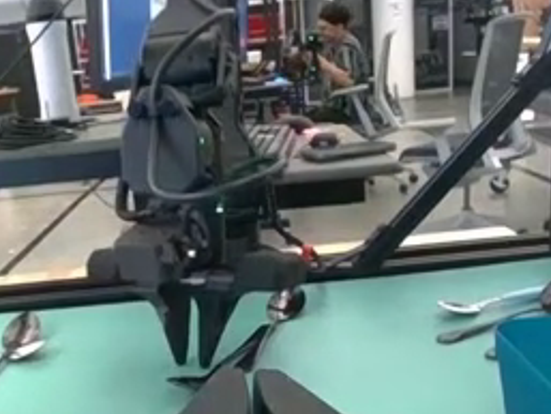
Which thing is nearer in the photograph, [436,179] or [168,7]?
[168,7]

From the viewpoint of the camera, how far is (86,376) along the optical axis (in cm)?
58.2

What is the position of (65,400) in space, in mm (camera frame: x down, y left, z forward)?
(158, 173, 543)

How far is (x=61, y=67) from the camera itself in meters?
1.348

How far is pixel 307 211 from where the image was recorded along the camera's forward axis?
3.876 ft

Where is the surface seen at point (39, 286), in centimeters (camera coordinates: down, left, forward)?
(9.6, 28.9, 81.6)

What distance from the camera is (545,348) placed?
0.513 m

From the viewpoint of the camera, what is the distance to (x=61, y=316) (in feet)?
2.422

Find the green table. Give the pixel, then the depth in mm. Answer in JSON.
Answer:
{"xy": [73, 389], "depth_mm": 560}

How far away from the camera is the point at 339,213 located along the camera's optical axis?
119.5cm

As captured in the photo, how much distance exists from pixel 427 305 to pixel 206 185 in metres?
0.287

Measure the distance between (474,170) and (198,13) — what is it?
1.557ft

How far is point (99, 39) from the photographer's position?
39.66 inches

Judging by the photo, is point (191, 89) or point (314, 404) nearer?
point (314, 404)

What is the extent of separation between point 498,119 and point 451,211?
0.194 m

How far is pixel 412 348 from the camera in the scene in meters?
0.605

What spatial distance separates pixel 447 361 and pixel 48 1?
1085mm

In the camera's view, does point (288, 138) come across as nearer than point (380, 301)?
No
